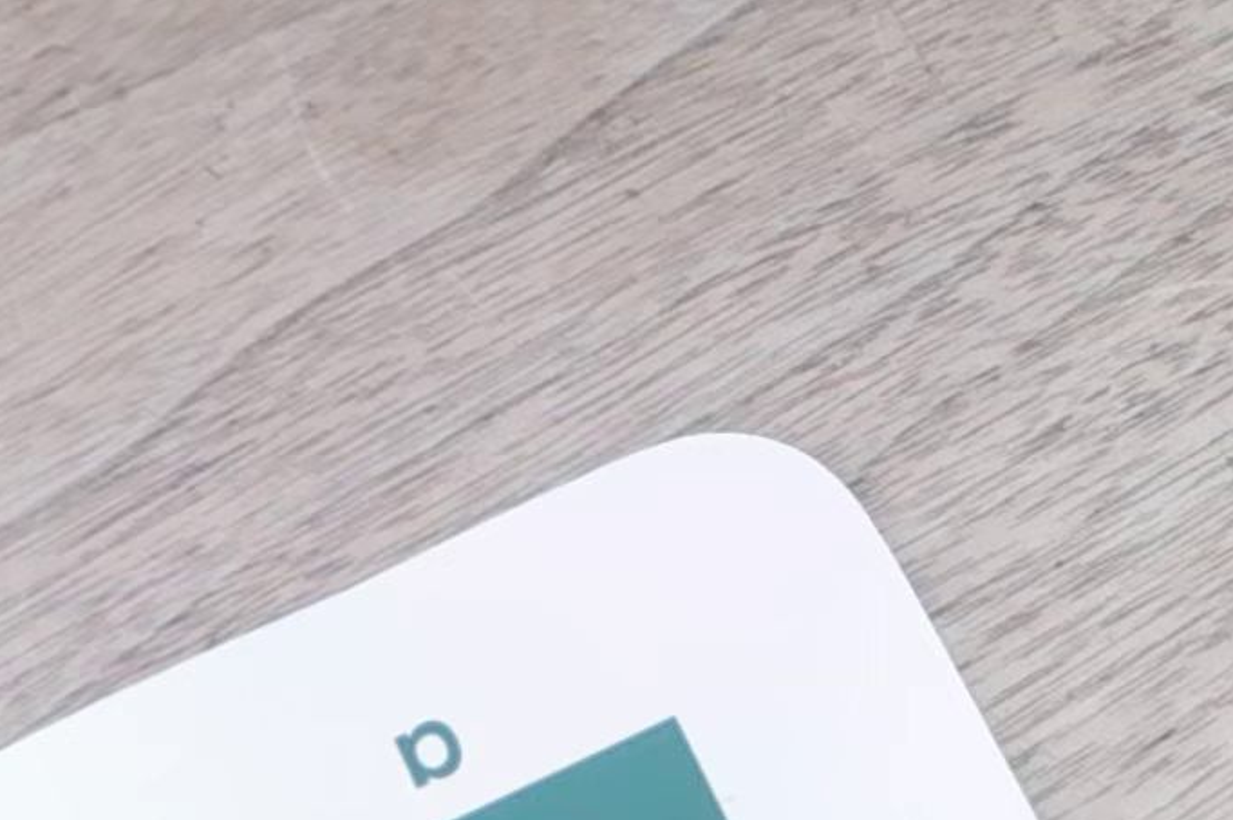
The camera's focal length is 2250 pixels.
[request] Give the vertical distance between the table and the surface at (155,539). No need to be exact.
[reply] 0 inches
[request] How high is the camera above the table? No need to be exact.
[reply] 7 inches
